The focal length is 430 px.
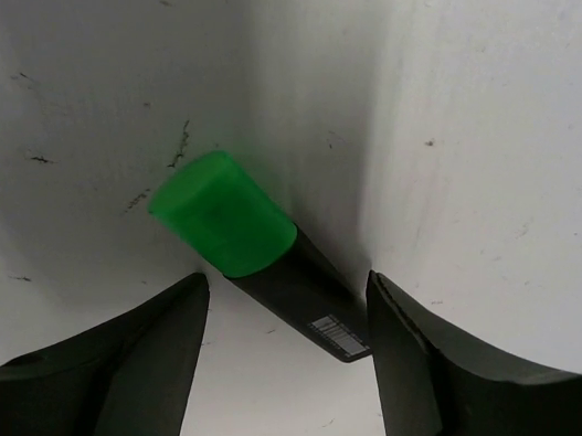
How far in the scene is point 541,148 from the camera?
119 millimetres

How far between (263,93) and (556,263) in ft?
0.41

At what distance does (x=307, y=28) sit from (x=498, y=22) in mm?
43

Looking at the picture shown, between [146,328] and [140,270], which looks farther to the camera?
[140,270]

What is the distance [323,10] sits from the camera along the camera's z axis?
0.09 m

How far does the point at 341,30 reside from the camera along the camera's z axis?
95 millimetres

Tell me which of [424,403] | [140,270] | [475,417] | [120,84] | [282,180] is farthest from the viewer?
[140,270]

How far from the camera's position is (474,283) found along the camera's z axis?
159 millimetres

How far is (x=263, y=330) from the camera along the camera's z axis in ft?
0.56

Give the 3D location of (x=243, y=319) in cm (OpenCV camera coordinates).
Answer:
(-1.8, 3.9, 16.4)

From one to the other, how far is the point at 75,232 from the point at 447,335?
107 mm

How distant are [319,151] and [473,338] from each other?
0.195ft

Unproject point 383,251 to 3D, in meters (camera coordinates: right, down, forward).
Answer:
(0.031, 0.011, 0.144)

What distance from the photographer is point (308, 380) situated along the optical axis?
0.20 meters

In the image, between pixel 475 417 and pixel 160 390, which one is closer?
pixel 475 417

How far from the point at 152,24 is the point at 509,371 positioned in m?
0.09

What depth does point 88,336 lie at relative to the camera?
3.50 inches

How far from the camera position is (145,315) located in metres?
0.10

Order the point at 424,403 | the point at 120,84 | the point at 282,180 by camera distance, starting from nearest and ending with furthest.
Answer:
1. the point at 424,403
2. the point at 120,84
3. the point at 282,180

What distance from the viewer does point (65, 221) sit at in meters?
0.13

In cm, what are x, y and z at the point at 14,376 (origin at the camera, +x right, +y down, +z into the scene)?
(-3.4, 2.0, 5.3)

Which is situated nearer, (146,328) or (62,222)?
(146,328)

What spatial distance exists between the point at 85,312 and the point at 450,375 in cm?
13.5
